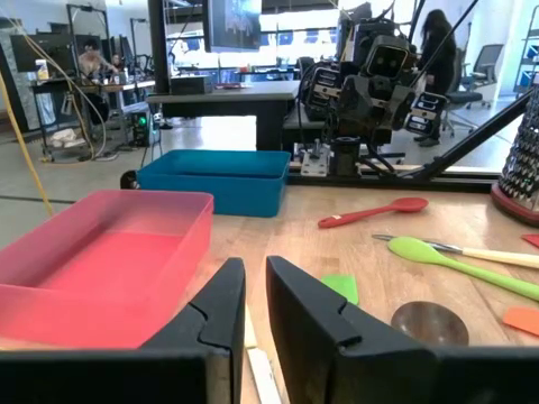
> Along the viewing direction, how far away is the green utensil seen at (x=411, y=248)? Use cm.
46.1
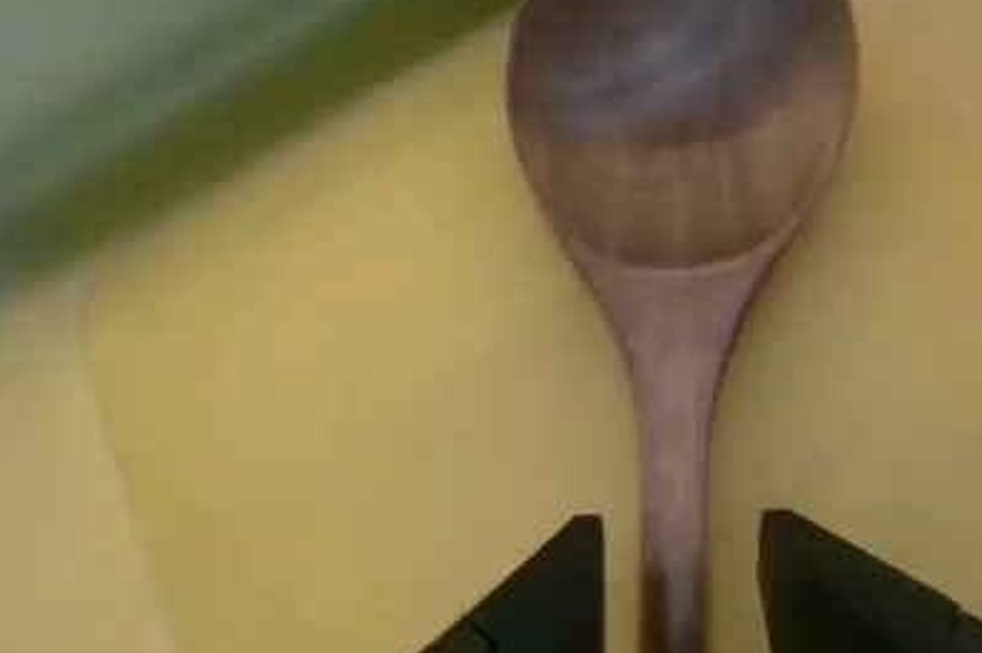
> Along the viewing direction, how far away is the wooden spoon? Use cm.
12.2
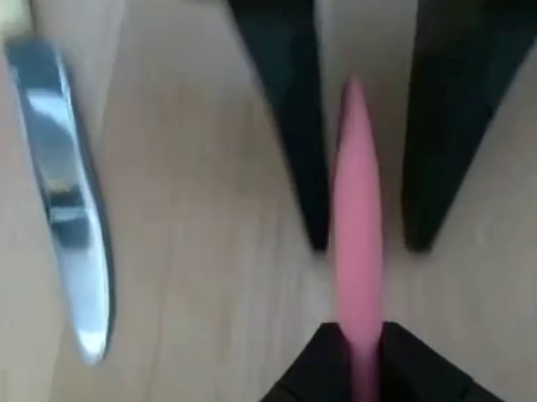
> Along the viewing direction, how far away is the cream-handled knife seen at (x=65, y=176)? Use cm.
13.7
